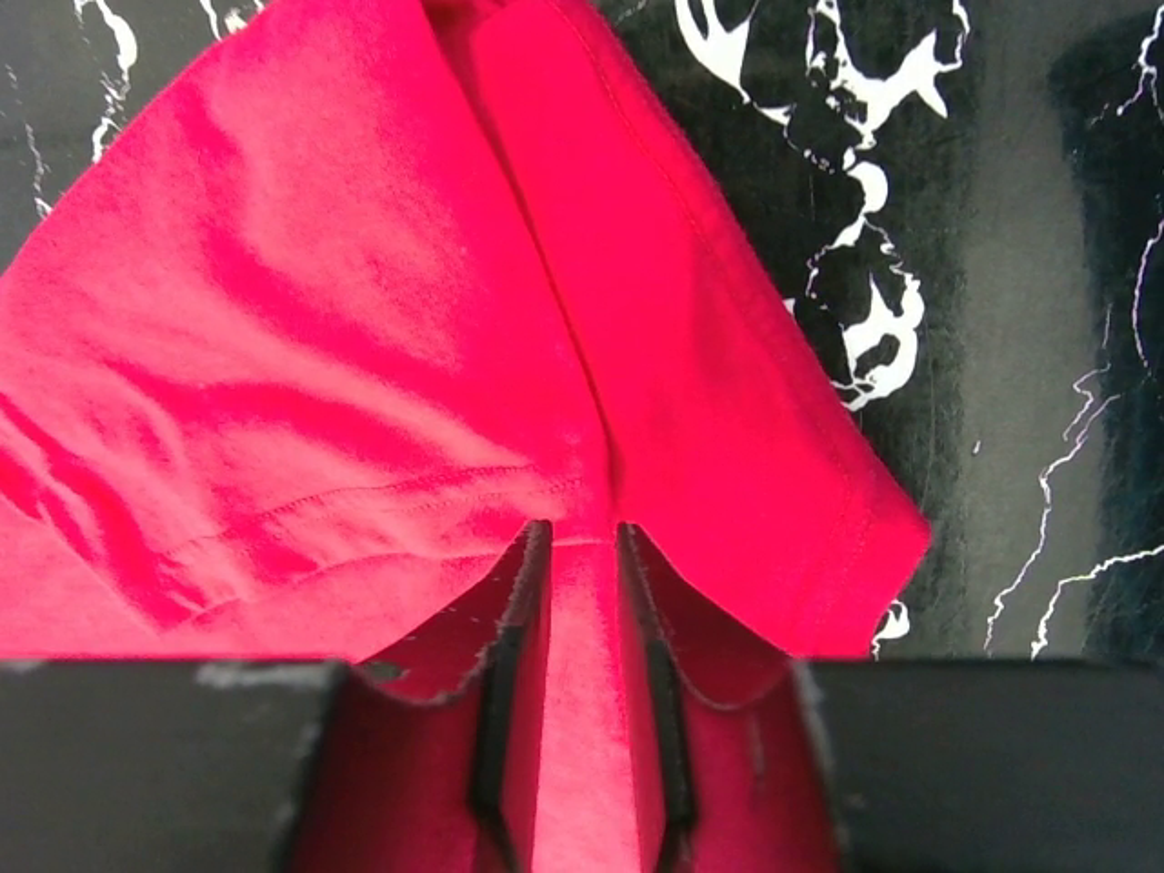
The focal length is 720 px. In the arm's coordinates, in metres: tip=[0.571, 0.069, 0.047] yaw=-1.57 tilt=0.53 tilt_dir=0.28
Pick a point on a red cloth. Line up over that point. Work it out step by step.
Red cloth: at (406, 290)
Where the gripper would land: (598, 489)
Offset right in the picture ≈ -0.042 m
Offset up in the picture ≈ 0.047 m
Picture right, in the arm's axes = (cos(yaw), sin(yaw)) = (cos(-1.57), sin(-1.57)) = (0.001, -1.000)
Picture up, in the arm's axes = (-sin(yaw), cos(yaw)) = (1.000, 0.001)
Move = offset right × picture right + offset up × picture up = -0.042 × (0.001, -1.000) + 0.047 × (1.000, 0.001) = (0.047, 0.042) m
Goal = tip + move = (0.571, 0.069) + (0.047, 0.042) = (0.618, 0.111) m
Length of the move = √(0.047² + 0.042²) = 0.063 m
Lined up already (within 0.02 m)? 0.063 ≥ 0.02, so no
